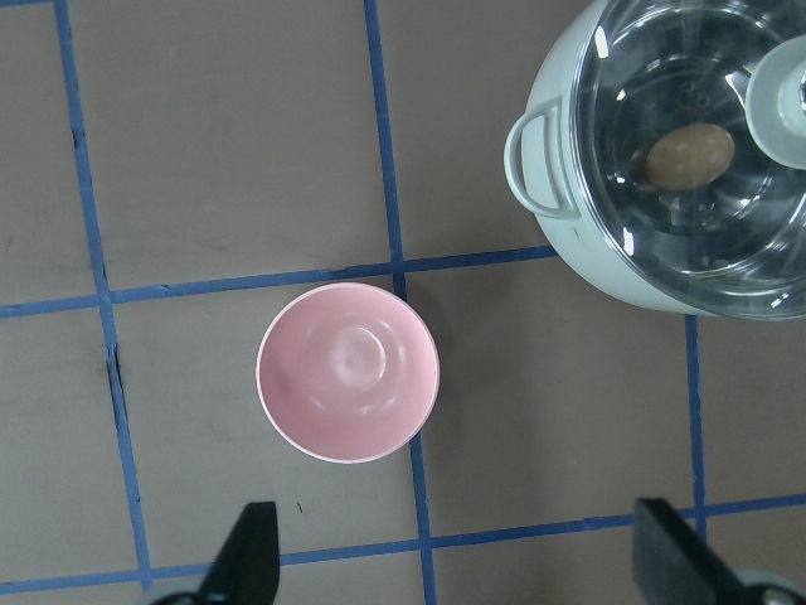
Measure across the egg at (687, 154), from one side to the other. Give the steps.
Actual size ≈ 4.3 cm
Edge pixels: (678, 128), (698, 187)
Apparent size = √((698 − 678)² + (187 − 128)²) = 62 px
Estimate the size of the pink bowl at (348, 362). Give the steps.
Actual size ≈ 13.4 cm
Edge pixels: (256, 372), (438, 372)
Apparent size = 438 − 256 = 182 px
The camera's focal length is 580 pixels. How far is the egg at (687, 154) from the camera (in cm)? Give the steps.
Depth = focal length × actual size / apparent size = 580 × 4.3 / 62 = 40.2 cm
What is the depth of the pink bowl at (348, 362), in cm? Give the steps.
Depth = focal length × actual size / apparent size = 580 × 13.4 / 182 = 42.7 cm
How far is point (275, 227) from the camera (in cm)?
46.8
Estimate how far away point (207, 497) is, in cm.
48.8
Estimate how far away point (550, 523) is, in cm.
49.9
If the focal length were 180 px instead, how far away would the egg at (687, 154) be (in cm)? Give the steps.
Depth = focal length × actual size / apparent size = 180 × 4.3 / 62 = 12.5 cm
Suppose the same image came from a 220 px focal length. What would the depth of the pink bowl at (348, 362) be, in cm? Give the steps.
Depth = focal length × actual size / apparent size = 220 × 13.4 / 182 = 16.2 cm
